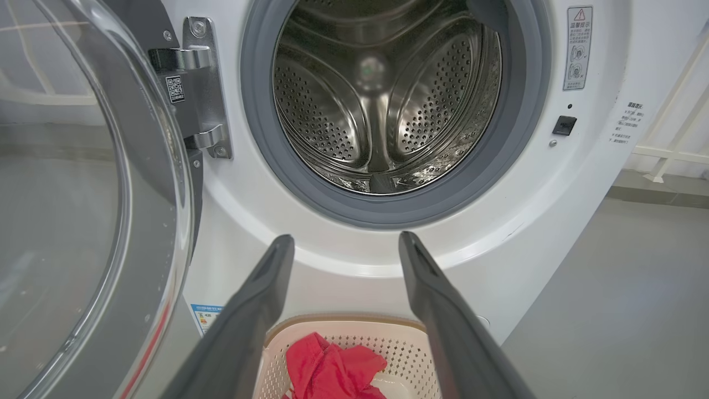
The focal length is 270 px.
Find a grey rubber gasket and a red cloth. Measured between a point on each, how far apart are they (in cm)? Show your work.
Grey rubber gasket: pixel (414, 208), depth ~ 37.3 cm
Red cloth: pixel (330, 372), depth ~ 37.8 cm
Offset in the image plane ~ 25.9 cm
Depth offset = 37.8 - 37.3 = 0.5 cm
Distance = sqrt(offset in the image plane**2 + depth offset**2) = sqrt(25.9**2 + 0.5**2) = 25.9 cm
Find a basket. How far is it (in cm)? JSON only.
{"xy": [395, 337], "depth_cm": 44.1}
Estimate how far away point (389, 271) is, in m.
0.410
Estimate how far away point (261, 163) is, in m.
0.326
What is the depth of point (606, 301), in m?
0.675
